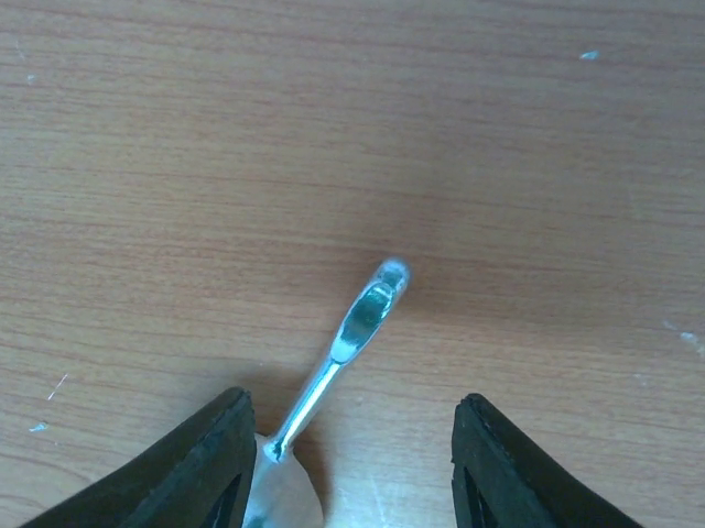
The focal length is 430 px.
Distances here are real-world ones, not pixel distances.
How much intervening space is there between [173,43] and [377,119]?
0.070 metres

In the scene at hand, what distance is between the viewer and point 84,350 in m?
0.145

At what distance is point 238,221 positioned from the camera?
0.443 feet

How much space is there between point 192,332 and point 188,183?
1.89 inches

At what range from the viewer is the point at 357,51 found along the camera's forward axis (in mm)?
127

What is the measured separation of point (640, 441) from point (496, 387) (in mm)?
43

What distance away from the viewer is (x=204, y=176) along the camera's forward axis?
0.445ft

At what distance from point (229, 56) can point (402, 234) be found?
0.077 m

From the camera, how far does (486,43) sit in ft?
0.400

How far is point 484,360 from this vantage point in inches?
4.98

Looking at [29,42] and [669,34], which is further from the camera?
[29,42]

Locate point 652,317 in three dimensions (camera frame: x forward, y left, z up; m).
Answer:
(0.119, -0.084, -0.015)

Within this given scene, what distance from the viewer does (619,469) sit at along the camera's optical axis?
0.123 meters

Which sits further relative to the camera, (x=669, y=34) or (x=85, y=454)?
(x=85, y=454)

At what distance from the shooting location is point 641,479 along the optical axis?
12.2 centimetres

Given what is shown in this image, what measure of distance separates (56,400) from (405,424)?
119 mm

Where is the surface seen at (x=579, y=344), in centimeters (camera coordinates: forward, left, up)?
(12.3, -6.5, -2.3)

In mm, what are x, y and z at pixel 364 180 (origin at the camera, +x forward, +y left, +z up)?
(129, -3, 25)

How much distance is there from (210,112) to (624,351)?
14.2 centimetres

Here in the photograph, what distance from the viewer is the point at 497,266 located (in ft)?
0.409
